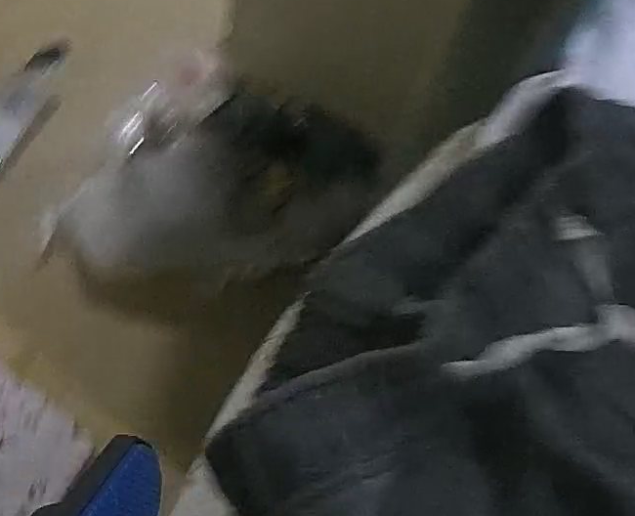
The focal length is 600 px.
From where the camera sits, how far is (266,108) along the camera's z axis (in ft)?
2.410

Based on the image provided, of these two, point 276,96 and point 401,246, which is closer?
point 401,246

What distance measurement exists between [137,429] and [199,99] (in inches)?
18.07

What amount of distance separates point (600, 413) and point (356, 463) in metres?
0.118

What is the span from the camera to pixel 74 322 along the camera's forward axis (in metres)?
0.727

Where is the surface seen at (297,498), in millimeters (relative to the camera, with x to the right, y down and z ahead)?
(-8, 80, 189)

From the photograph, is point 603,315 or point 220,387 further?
point 220,387

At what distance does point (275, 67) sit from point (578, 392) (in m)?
0.706

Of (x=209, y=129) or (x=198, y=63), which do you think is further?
(x=198, y=63)

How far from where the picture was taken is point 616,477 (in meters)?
0.218

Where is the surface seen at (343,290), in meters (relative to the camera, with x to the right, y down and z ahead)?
(0.011, 0.014, 0.264)

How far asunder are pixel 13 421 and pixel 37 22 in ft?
2.803

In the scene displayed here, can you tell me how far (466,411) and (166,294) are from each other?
0.606 meters

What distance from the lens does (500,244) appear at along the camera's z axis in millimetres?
274

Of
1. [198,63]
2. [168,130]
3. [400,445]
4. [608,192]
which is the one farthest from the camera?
[198,63]

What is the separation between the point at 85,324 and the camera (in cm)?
72.8

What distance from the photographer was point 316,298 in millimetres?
264

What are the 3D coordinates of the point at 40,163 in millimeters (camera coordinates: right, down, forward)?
(-433, -144, 857)

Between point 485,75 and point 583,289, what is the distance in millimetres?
201

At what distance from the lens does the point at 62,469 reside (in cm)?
50.2

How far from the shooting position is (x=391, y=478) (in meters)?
0.208

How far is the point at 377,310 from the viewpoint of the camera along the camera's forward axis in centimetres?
25.9

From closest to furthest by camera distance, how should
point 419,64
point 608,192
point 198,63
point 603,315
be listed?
point 603,315 → point 608,192 → point 419,64 → point 198,63
